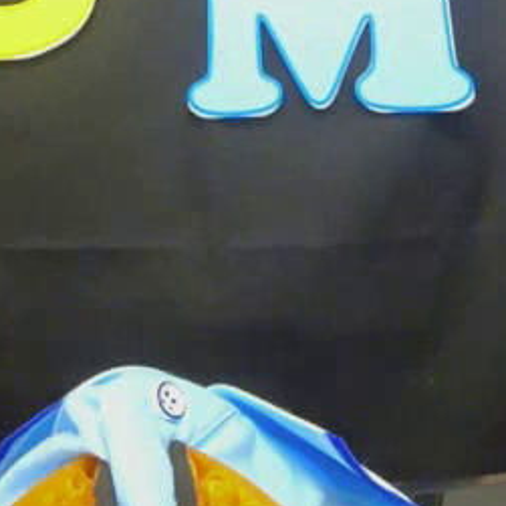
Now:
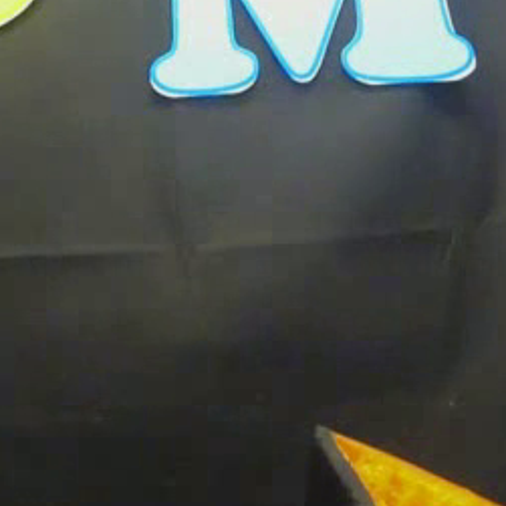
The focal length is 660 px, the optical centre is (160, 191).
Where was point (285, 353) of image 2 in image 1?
[294, 333]
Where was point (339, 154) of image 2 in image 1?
[349, 170]
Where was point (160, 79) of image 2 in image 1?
[196, 102]
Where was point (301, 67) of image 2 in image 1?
[319, 95]
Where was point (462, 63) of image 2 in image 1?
[463, 95]
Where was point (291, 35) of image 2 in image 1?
[312, 66]
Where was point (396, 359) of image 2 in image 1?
[386, 341]
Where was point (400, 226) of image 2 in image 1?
[397, 232]
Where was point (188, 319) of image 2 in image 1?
[215, 303]
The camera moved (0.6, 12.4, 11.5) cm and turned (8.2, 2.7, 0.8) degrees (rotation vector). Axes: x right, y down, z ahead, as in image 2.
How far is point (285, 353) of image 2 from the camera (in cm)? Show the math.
In image 1: (294, 333)
Lens distortion: too large to triangulate
Depth ≈ 67.4 cm
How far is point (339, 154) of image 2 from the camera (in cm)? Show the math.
In image 1: (349, 170)
Lens distortion: too large to triangulate
Depth ≈ 66.7 cm
